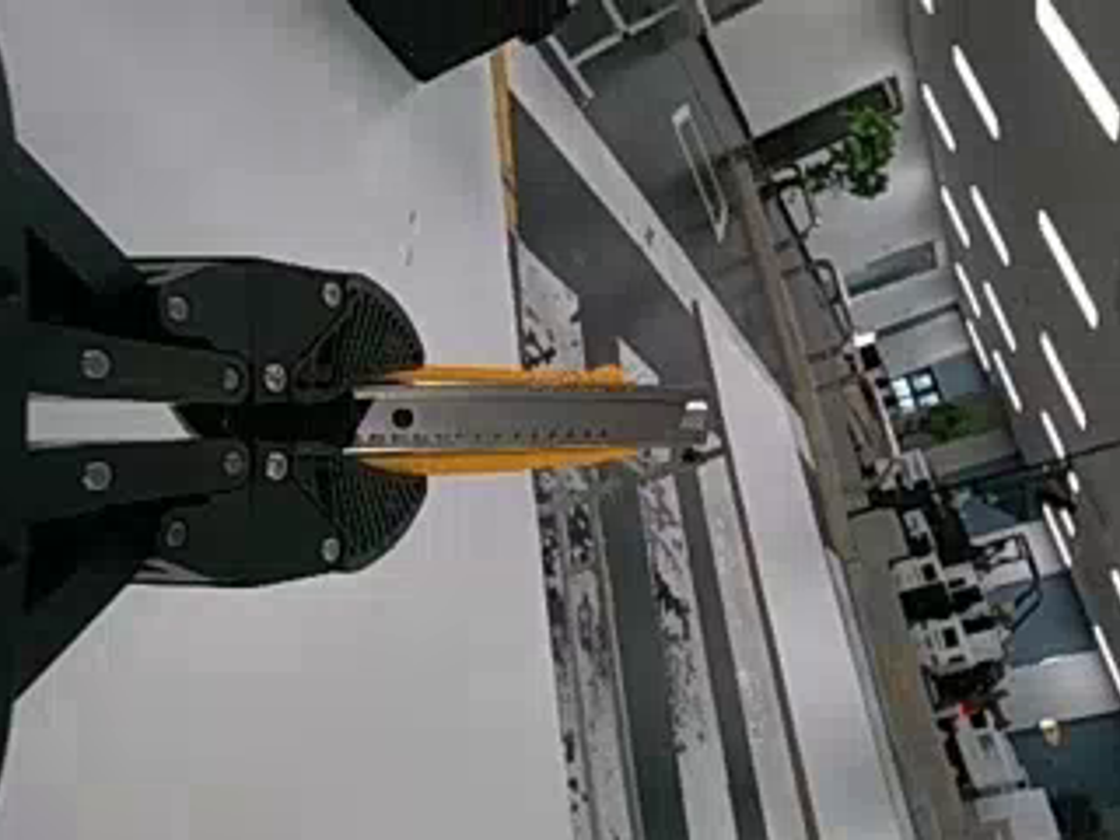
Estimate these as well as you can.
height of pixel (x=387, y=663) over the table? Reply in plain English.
Its height is 0.0 inches.

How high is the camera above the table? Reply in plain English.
It's 12.1 inches up.

